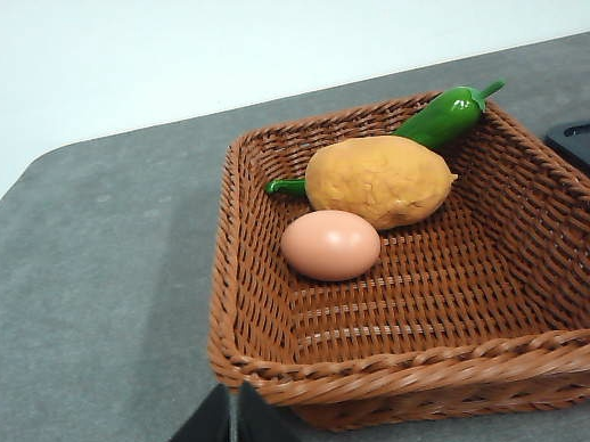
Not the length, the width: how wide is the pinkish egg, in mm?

Something like 59 mm.

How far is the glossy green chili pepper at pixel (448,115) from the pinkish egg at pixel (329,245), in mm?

That's roughly 143 mm.

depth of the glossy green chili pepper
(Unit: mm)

Somewhere near 358 mm.

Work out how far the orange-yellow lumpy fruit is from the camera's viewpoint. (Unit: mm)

The depth is 321 mm.

